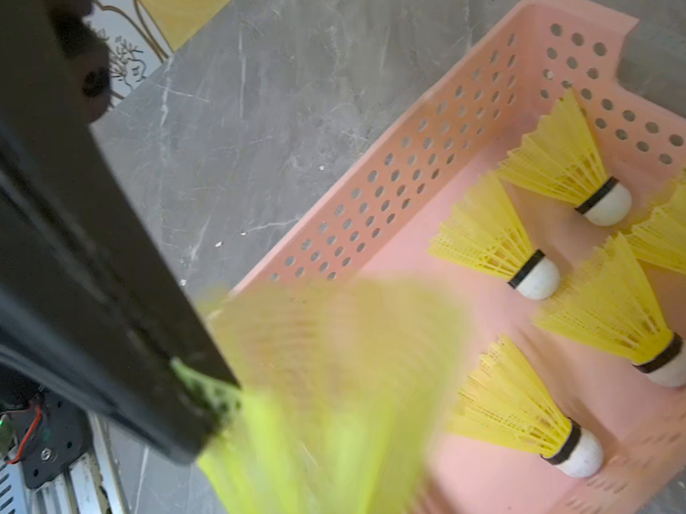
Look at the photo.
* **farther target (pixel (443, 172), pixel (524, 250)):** Pixel (443, 172).
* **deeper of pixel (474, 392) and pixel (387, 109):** Pixel (387, 109).
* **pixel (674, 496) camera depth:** 0.233 m.
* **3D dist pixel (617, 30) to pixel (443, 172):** 0.119 m.
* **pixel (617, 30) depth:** 0.259 m.
